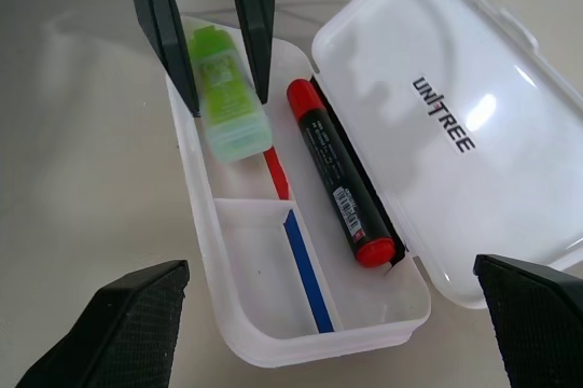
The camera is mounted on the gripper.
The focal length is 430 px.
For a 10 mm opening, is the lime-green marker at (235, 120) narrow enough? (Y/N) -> N
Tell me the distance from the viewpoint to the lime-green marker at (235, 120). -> approximately 17.7 cm
